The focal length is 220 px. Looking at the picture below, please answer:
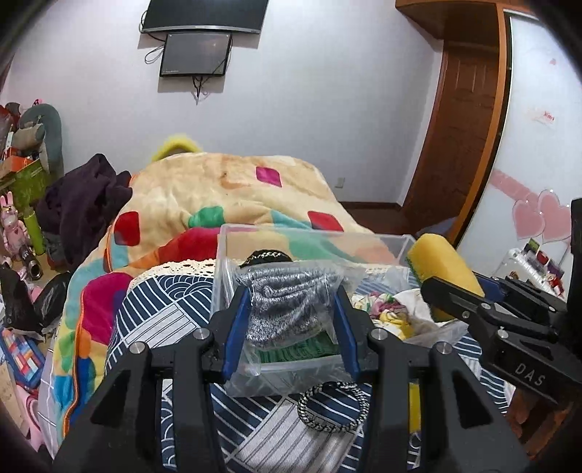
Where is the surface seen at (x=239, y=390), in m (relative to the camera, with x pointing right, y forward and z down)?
(-0.039, 0.134, 0.115)

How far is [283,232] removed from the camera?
9.71 inches

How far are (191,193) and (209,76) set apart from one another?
97.3cm

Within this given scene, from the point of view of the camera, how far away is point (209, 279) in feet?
0.847

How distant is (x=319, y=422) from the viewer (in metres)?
0.136

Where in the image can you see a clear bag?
(284, 309)

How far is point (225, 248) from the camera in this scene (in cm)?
20.8

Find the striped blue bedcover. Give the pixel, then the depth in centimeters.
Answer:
(152,313), 19.2 centimeters

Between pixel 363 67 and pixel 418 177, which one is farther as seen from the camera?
pixel 418 177

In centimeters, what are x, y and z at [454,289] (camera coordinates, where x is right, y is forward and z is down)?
(9.6, 10.4, 3.2)

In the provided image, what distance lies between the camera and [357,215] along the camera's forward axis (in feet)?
6.415

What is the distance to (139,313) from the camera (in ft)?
0.615

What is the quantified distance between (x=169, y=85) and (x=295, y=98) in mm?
823

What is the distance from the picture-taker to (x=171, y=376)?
0.062 m

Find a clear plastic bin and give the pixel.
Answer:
(313, 233)

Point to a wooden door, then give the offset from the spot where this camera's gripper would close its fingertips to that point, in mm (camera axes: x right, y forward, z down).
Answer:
(459, 138), offset (1485, 1297, -889)

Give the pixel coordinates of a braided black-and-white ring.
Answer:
(332, 407)

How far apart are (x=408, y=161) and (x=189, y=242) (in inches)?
89.40

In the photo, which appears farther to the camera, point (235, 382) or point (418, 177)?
point (418, 177)

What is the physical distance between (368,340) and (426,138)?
237.5cm

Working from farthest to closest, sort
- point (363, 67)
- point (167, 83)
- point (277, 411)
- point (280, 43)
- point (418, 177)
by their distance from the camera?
point (418, 177) > point (363, 67) > point (280, 43) > point (167, 83) > point (277, 411)

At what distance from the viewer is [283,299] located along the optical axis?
0.110 meters
